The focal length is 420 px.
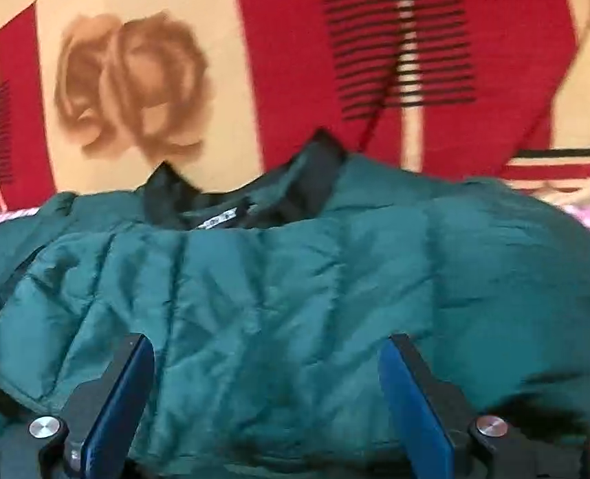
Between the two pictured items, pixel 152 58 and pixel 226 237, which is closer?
pixel 226 237

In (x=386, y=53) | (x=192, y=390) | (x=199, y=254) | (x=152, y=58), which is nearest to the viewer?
(x=192, y=390)

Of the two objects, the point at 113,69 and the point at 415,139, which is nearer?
the point at 415,139

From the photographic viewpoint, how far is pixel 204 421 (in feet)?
0.580

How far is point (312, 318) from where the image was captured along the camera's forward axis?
0.195 m

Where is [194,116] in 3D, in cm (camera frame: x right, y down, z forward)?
(-8.6, -10.6, 34.8)

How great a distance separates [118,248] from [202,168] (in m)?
0.144

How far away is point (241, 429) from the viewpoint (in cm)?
17.5

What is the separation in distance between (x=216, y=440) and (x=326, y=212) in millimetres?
162

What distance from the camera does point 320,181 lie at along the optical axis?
11.31 inches

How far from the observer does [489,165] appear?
28.3 centimetres

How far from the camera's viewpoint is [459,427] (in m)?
0.076

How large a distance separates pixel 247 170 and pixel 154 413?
0.218 meters

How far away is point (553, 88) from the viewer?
0.252 meters

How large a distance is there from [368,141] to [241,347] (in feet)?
0.612

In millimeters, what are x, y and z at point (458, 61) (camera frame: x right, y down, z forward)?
(119, -126, 270)

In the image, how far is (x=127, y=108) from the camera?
366 millimetres

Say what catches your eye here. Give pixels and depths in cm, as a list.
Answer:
- jacket (291, 296): 20.6 cm
